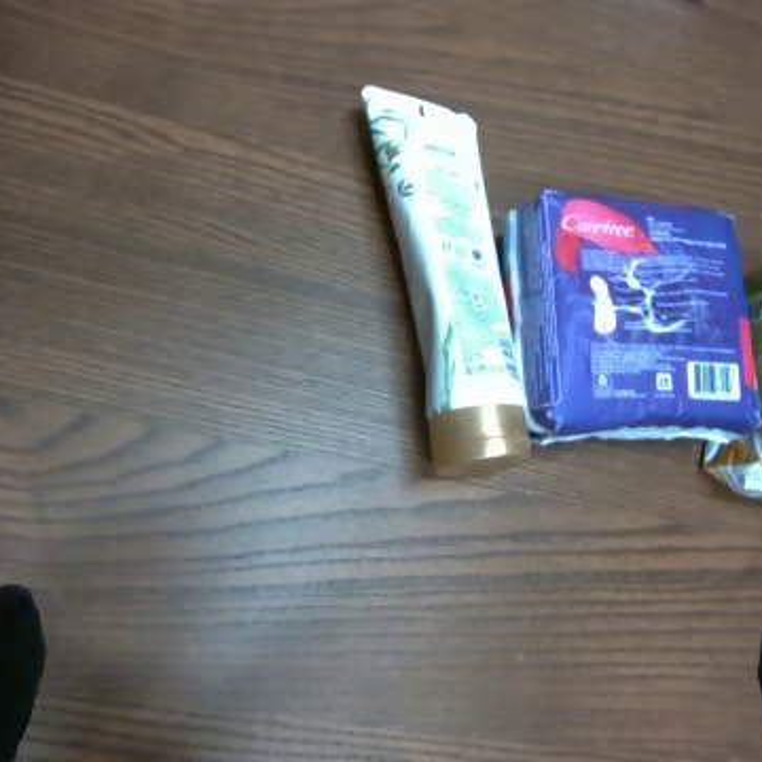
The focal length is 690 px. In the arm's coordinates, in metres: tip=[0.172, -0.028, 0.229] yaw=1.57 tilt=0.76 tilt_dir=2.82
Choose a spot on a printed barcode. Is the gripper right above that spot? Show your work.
Printed barcode: at (714, 377)
Spot straight below the gripper: (238, 578)
Offset right in the picture ≈ 0.227 m
Offset up in the picture ≈ 0.100 m
Picture right, in the arm's axes = (cos(yaw), sin(yaw)) = (cos(1.57), sin(1.57)) = (0.001, 1.000)
Picture up, in the arm's axes = (-sin(yaw), cos(yaw)) = (-1.000, 0.001)
Move = offset right · picture right + offset up · picture up = 0.227 · (0.001, 1.000) + 0.100 · (-1.000, 0.001) = (-0.100, 0.227) m
Target = tip + move = (0.172, -0.028) + (-0.100, 0.227) = (0.072, 0.199) m
Length of the move = √((-0.100)² + 0.227²) = 0.248 m
Lined up (within 0.02 m)? 0.248 ≥ 0.02, so no
